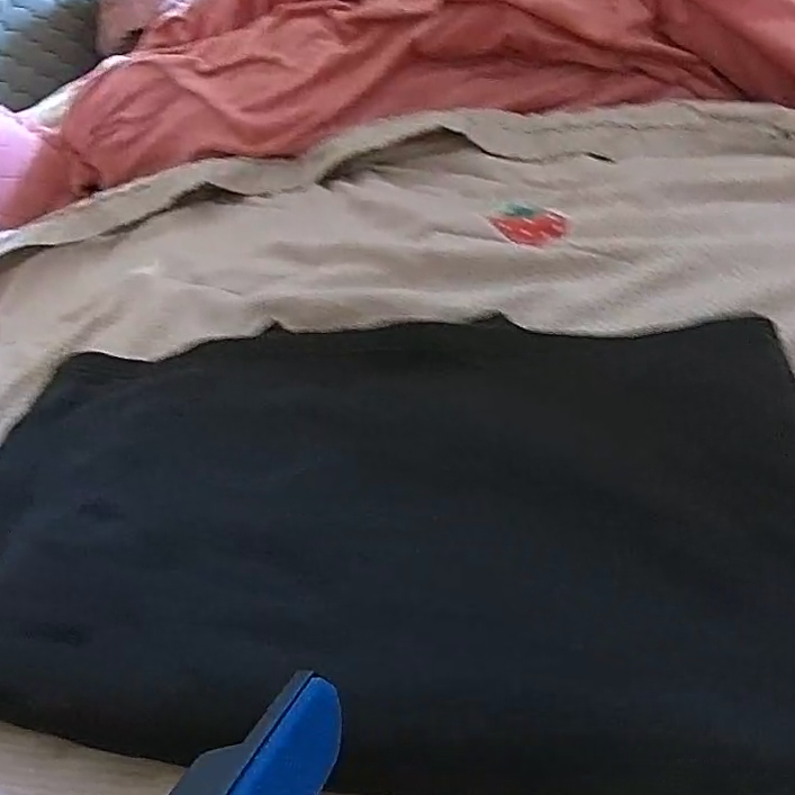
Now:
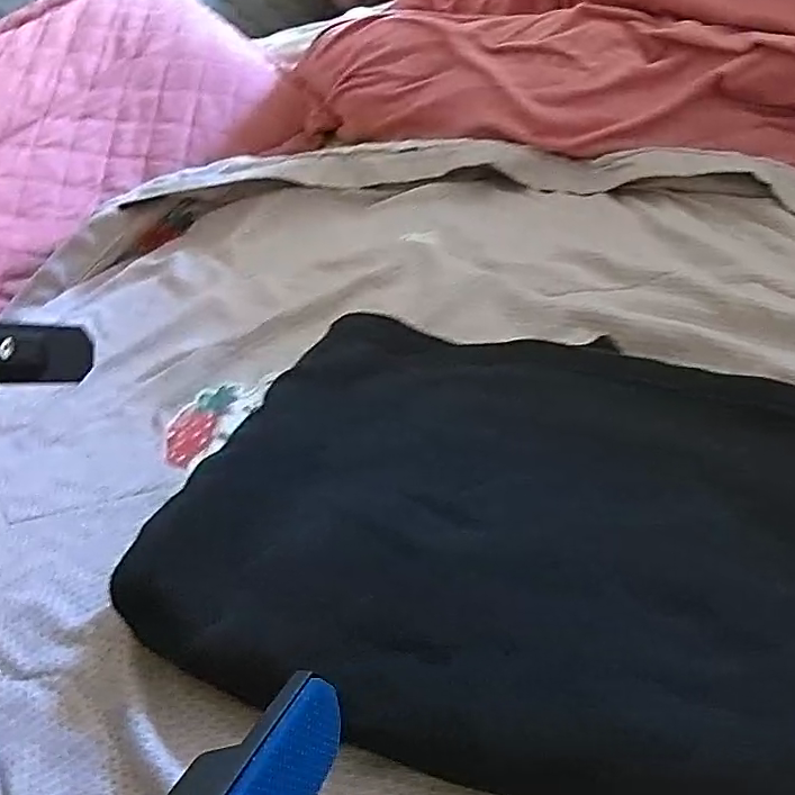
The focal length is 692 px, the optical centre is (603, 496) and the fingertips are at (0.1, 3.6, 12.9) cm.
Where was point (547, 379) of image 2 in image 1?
[216, 373]
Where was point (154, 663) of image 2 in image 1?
out of view
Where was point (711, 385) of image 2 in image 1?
[369, 341]
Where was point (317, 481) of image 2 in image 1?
[23, 514]
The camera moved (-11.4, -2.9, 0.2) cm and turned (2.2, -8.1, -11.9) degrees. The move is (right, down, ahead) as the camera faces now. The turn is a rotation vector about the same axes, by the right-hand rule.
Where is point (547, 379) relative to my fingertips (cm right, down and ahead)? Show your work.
Same point in image 1: (216, 373)
Lens distortion: too large to triangulate
Depth ~ 33.7 cm
Right of the camera = (x - centre x) * depth / focal length = (547 - 603) * 33.7 / 692 = -2.7 cm
Down from the camera = (y - centre y) * depth / focal length = (379 - 496) * 33.7 / 692 = -5.7 cm
From the fingertips = (right, down, depth) - fingertips = (-2.7, -5.7, 33.7) - (0.1, 3.6, 12.9) = (-2.8, -9.3, 20.8) cm
Would the fingertips close on that exact spot? no
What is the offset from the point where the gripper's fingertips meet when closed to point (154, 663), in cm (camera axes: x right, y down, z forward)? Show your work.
Same point in image 1: out of view, so can't triangulate
Depth ~ 22.7 cm
Right of the camera ~ -17.9 cm
Down from the camera ~ 6.7 cm
From the fingertips = (right, down, depth) - fingertips = (-17.9, 6.7, 22.7) - (0.1, 3.6, 12.9) = (-18.0, 3.1, 9.8) cm
Would the fingertips close on that exact spot? no
